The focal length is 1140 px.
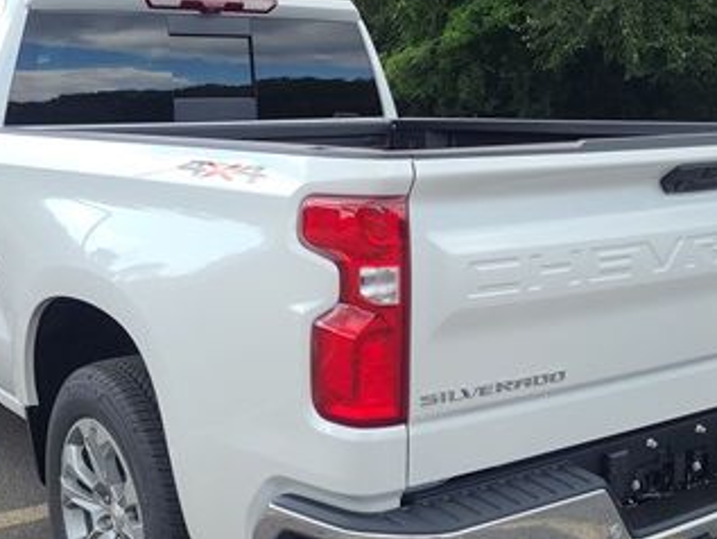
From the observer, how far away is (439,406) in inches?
96.8

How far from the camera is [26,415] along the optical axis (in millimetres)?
3712

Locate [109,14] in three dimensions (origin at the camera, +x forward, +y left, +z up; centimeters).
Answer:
(438, 96, 98)

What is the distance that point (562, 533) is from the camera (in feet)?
8.19

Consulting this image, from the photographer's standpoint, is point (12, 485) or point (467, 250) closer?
point (467, 250)

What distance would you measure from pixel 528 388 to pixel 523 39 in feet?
95.8

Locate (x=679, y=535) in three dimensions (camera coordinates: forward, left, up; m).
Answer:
(2.77, -0.78, -0.64)

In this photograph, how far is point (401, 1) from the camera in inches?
1277

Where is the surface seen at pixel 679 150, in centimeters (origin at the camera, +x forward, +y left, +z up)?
(281, -79, 29)

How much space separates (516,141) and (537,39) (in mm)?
25617

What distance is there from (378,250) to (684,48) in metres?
27.7

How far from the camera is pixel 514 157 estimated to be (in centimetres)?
250

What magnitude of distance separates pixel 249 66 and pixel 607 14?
24.2 m

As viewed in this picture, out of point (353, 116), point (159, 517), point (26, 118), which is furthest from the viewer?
point (353, 116)

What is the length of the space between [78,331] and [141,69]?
1349mm

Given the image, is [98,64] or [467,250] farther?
[98,64]

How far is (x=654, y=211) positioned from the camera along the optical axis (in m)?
2.79

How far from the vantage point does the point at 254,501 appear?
2.56 metres

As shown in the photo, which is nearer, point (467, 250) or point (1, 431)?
point (467, 250)

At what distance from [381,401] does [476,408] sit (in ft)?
0.84

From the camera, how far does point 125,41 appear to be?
14.5 feet

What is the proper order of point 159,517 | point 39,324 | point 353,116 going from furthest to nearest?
point 353,116, point 39,324, point 159,517

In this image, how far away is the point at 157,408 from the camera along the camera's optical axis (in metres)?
2.97
